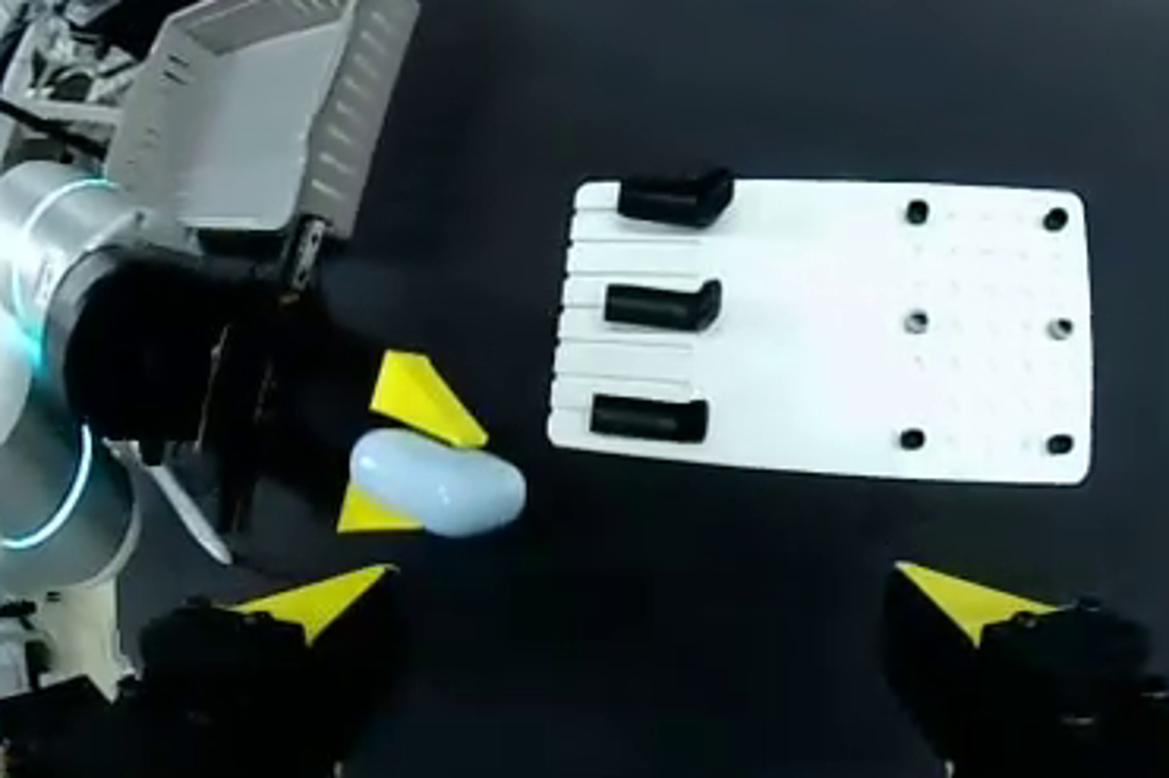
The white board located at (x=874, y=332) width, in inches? 6.1 in.
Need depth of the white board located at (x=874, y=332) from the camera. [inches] 13.2 in.
